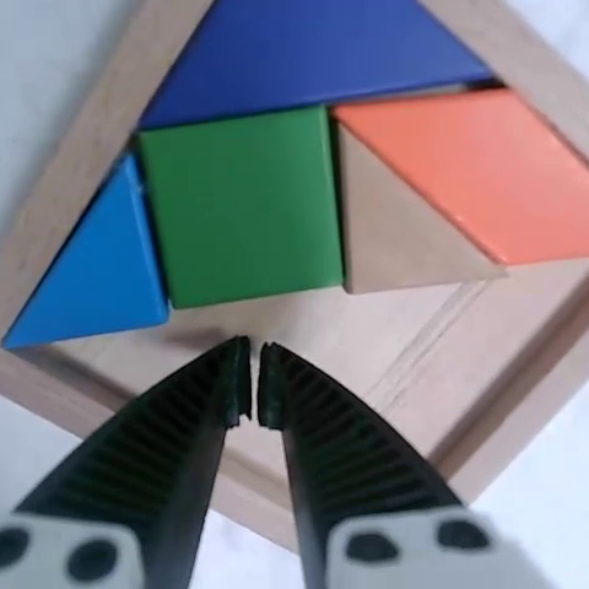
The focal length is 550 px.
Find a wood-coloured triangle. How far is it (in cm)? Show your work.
Location: (400, 244)
Endpoints: (346, 285), (423, 199)
Apparent span = √((423 − 346)² + (285 − 199)²) = 115 px
True span ≈ 2.4 cm
Distance from the camera = focal length × true span / apparent span = 550 × 2.4 / 115 = 11.5 cm
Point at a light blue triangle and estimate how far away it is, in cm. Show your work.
Location: (101, 287)
Endpoints: (63, 249), (167, 316)
Apparent span = √((167 − 63)² + (316 − 249)²) = 124 px
True span ≈ 2.5 cm
Distance from the camera = focal length × true span / apparent span = 550 × 2.5 / 124 = 11.1 cm
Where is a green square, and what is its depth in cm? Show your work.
Location: (242, 195)
Endpoints: (156, 221), (335, 195)
Apparent span = √((335 − 156)² + (221 − 195)²) = 181 px
True span ≈ 3.6 cm
Distance from the camera = focal length × true span / apparent span = 550 × 3.6 / 181 = 10.9 cm
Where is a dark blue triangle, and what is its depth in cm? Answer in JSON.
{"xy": [259, 55], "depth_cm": 10.5}
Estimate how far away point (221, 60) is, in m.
0.10
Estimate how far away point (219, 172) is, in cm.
10.9
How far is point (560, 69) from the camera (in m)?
0.11
